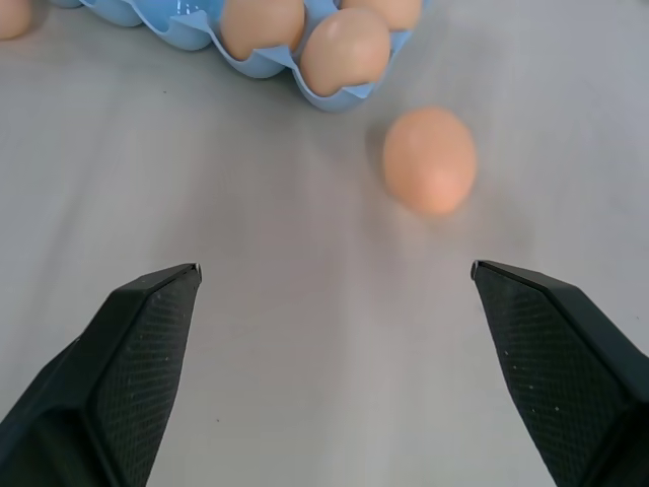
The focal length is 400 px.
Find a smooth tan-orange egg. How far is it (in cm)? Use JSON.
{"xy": [254, 24], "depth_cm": 19.5}
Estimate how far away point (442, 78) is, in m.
0.24
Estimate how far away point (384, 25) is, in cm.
19.5
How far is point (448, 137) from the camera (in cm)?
18.2
